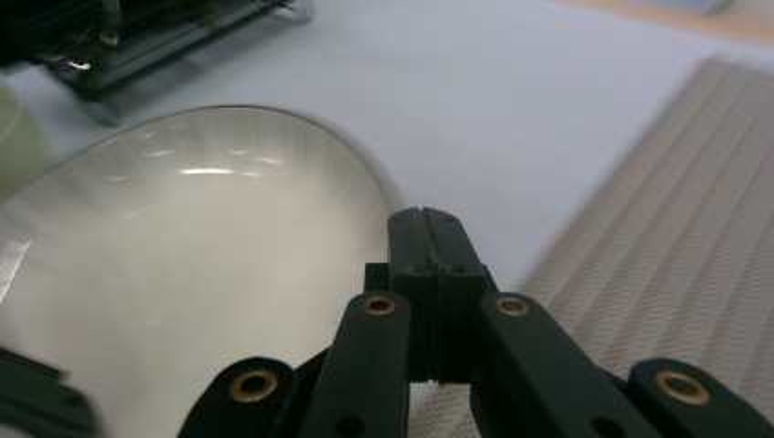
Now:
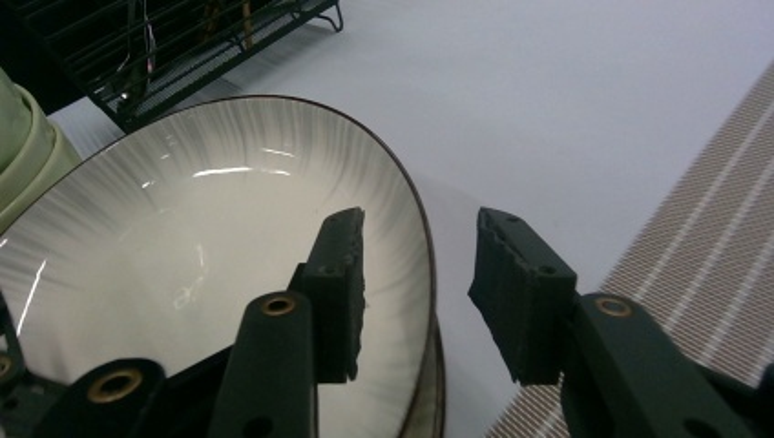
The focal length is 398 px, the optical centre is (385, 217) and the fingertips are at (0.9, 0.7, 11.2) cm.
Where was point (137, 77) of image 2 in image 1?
[100, 50]
